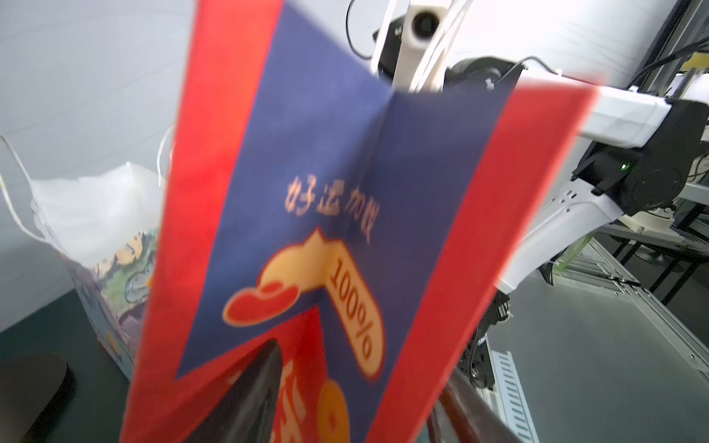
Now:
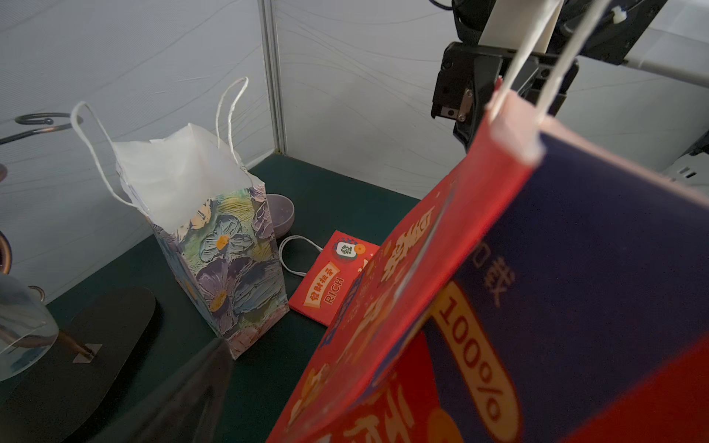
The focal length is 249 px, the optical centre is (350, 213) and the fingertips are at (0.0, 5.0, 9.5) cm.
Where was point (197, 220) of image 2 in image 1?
[124, 255]
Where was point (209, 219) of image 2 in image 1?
[140, 255]
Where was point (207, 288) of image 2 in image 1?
[132, 333]
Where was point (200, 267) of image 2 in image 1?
[125, 308]
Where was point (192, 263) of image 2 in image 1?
[115, 303]
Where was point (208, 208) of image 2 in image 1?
[139, 242]
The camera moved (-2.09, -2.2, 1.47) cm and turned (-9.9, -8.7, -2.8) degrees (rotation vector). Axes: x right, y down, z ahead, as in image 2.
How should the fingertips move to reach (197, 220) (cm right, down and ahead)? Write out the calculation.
Match in image 1: (124, 255)
Lens distortion: small, but non-square pixels can throw off triangulation
Estimated depth: about 24.3 cm
Right of the camera = (x - centre x) * depth / focal length = (197 - 350) * 24.3 / 249 = -14.9 cm
Down from the camera = (y - centre y) * depth / focal length = (220 - 213) * 24.3 / 249 = 0.7 cm
Offset = (right, down, depth) - fingertips = (-14.9, 0.7, 24.3) - (0.0, 5.0, 9.5) = (-14.9, -4.3, 14.8) cm
Between the fingers? no
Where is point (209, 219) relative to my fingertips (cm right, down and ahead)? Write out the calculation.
Match in image 1: (140, 255)
Lens distortion: small, but non-square pixels can throw off triangulation
Estimated depth: about 26.0 cm
Right of the camera = (x - centre x) * depth / focal length = (209 - 350) * 26.0 / 249 = -14.7 cm
Down from the camera = (y - centre y) * depth / focal length = (219 - 213) * 26.0 / 249 = 0.6 cm
Offset = (right, down, depth) - fingertips = (-14.7, 0.6, 26.0) - (0.0, 5.0, 9.5) = (-14.7, -4.4, 16.5) cm
Between the fingers? no
